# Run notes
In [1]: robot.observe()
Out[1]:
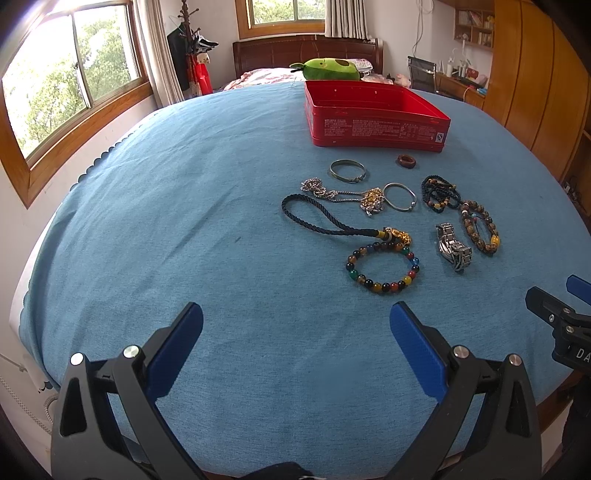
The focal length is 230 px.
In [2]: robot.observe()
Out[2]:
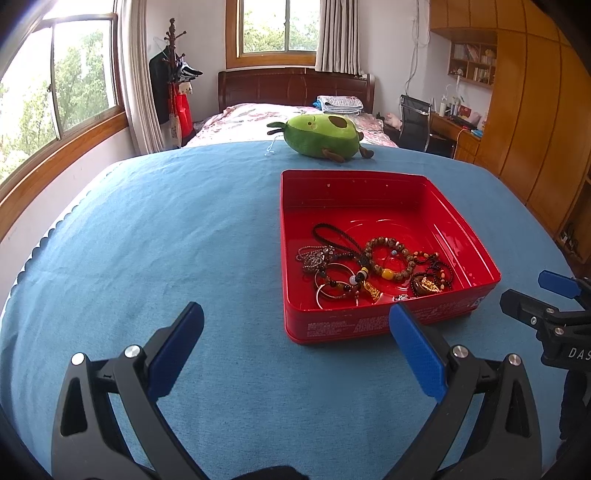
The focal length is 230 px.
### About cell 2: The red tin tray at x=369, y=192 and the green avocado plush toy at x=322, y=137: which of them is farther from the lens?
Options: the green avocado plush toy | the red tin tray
the green avocado plush toy

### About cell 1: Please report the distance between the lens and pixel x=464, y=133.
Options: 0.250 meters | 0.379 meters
0.379 meters

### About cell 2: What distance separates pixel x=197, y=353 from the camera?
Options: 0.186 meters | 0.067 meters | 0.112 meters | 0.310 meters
0.186 meters

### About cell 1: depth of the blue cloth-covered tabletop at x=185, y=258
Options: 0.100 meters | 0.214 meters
0.214 meters

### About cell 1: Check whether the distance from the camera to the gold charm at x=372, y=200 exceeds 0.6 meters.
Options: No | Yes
No

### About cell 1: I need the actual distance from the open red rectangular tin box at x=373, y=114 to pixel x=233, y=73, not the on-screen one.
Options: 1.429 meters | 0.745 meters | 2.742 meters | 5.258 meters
2.742 meters

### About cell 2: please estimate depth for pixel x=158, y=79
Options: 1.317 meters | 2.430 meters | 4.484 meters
1.317 meters

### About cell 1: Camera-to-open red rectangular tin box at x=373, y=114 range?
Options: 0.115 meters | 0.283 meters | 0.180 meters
0.283 meters

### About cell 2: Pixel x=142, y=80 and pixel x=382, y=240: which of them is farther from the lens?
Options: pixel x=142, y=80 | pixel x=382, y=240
pixel x=142, y=80

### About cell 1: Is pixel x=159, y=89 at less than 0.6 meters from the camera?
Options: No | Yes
No

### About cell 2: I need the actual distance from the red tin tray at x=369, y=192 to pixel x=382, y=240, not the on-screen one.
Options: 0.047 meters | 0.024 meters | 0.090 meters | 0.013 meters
0.090 meters

